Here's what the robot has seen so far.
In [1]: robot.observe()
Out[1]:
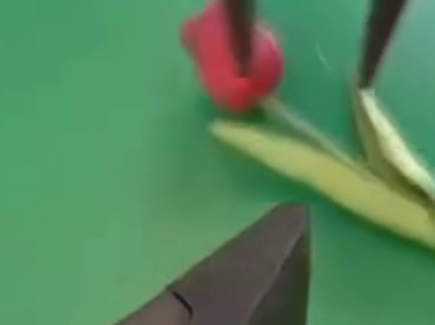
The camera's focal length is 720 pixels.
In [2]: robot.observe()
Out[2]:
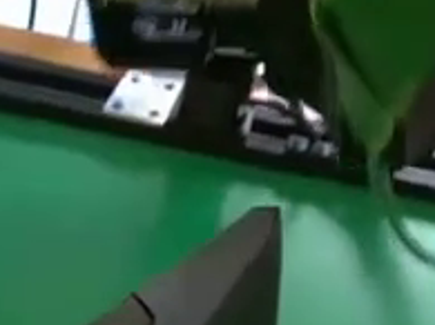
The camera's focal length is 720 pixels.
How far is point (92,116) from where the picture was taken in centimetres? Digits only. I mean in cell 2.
59.2
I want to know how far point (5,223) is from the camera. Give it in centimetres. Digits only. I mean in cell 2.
47.9
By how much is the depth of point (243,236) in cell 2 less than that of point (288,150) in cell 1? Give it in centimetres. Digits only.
17.6
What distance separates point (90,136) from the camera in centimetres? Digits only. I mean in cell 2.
58.6
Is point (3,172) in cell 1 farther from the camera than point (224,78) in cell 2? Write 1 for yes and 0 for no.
0
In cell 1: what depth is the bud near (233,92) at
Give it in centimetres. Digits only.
28.0
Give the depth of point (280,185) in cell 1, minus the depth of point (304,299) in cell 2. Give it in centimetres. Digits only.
-18.7
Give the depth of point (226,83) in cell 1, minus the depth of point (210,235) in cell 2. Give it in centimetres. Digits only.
-22.3
